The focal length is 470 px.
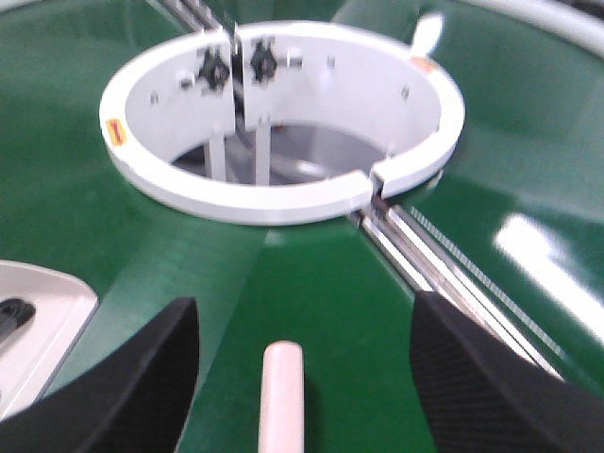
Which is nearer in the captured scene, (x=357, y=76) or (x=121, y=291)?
(x=121, y=291)

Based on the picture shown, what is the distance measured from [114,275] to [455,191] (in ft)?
1.680

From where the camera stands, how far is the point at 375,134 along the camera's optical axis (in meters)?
1.056

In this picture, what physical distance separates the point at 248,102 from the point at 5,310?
72.6 cm

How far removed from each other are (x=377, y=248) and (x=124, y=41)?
769mm

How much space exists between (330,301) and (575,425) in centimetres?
51.1

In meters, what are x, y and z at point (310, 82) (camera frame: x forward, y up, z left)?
(1.090, 0.297, -0.016)

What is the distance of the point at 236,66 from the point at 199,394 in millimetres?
753

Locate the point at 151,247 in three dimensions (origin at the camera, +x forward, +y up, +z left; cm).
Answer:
(61.2, -5.0, 20.0)

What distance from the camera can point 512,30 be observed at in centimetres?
121.5

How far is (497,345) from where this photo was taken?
0.088 m

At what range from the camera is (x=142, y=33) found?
107.3cm

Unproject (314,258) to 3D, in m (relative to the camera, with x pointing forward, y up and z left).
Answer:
(0.616, -0.064, -0.014)

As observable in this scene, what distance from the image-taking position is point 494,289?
1.970ft

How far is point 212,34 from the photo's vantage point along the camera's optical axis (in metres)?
0.992

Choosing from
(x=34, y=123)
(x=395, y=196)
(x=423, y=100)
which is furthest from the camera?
(x=423, y=100)

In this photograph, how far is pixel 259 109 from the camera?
1.125m

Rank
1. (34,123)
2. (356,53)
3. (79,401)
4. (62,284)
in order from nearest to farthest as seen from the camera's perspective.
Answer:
(79,401)
(62,284)
(34,123)
(356,53)

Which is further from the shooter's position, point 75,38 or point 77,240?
point 75,38

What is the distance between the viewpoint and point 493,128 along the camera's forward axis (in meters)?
0.881

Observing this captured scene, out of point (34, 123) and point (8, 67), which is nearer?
point (34, 123)

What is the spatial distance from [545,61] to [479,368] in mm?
1202

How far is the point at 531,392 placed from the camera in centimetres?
7.3
